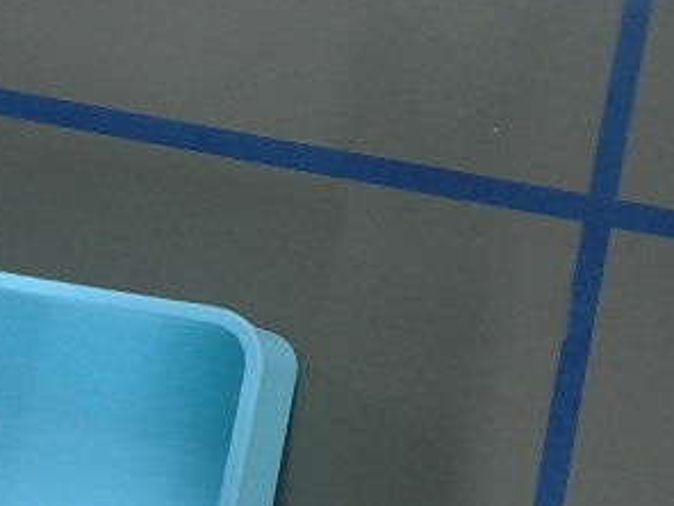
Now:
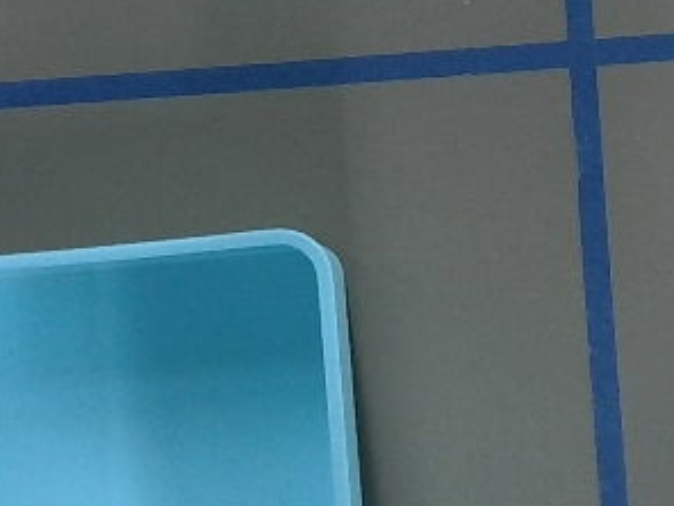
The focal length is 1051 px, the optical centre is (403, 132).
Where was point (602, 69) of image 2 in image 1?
[616, 232]
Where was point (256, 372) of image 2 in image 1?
[183, 452]
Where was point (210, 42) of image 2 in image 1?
[232, 105]
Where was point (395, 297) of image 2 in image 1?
[345, 412]
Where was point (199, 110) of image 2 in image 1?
[202, 169]
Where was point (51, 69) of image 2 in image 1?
[72, 92]
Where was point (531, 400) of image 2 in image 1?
out of view
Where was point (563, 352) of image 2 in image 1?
out of view
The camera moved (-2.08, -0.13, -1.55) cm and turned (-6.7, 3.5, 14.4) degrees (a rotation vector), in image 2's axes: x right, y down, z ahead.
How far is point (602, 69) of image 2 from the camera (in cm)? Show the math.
In image 1: (616, 232)
Lens distortion: small
Without the rotation = (616, 232) rotated by (6.7, -3.5, -14.4) degrees = (553, 62)
Shift in x = 553 - 602 = -49 px
Pixels from centre = 553 - 403 = 150 px
Depth = (focal length * move right - pixels from centre * move ahead) / shift = (1051 * (-2.08) - 150 * (-1.55)) / (-49) = (-2186.08 - (-232.5)) / (-49) = -1953.58 / (-49) = 39.9 cm
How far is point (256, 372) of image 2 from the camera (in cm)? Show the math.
In image 1: (183, 452)
Lens distortion: small
Without the rotation = (183, 452) rotated by (6.7, -3.5, -14.4) degrees = (194, 377)
Shift in x = 194 - 256 = -62 px
Pixels from centre = 194 - 403 = -209 px
Depth = (focal length * move right - pixels from centre * move ahead) / shift = (1051 * (-2.08) - (-209) * (-1.55)) / (-62) = (-2186.08 - 323.95) / (-62) = -2510.03 / (-62) = 40.5 cm
